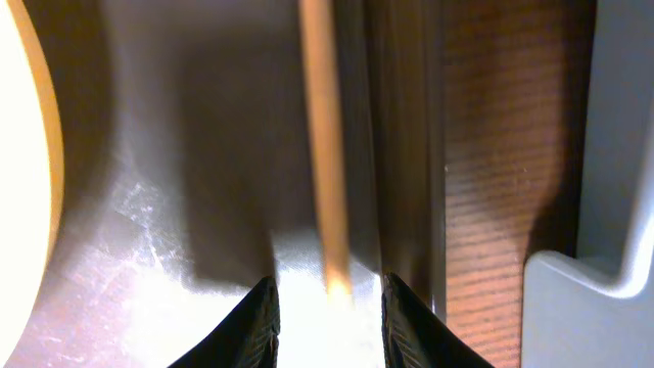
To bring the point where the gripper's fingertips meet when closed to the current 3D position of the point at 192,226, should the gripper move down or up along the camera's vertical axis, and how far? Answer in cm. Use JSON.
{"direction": "up", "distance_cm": 2.2}

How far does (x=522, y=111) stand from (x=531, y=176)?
0.021 meters

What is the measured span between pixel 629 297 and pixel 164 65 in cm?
12.9

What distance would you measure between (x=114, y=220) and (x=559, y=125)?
0.134 metres

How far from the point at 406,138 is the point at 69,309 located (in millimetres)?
109

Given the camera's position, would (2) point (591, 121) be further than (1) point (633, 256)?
Yes

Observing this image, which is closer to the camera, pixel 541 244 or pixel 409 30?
pixel 409 30

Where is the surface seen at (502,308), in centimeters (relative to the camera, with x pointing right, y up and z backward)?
(6.5, -4.6, -11.9)

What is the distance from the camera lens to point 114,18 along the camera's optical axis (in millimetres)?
78

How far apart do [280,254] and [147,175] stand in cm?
4.3

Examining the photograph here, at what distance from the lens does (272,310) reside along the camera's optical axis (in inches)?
3.37

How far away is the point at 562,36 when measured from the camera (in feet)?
0.313

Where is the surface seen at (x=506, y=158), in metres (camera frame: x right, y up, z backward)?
(0.057, 0.007, -0.104)

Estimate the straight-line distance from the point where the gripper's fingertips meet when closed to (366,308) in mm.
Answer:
20

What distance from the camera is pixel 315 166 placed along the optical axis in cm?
9.3

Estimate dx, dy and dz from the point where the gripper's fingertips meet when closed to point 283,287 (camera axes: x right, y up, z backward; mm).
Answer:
(-12, 2, -8)

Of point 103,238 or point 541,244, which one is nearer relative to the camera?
point 103,238

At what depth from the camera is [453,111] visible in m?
0.097

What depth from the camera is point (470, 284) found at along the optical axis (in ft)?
0.375

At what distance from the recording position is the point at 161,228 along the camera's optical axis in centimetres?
9.3

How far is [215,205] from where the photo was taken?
3.66 inches

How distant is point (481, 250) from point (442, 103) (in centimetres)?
5.2

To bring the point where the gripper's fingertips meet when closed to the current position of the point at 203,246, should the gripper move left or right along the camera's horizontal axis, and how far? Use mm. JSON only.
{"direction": "left", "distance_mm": 35}

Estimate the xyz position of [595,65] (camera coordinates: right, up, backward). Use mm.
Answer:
(79, 34, -96)

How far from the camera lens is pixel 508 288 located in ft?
0.384
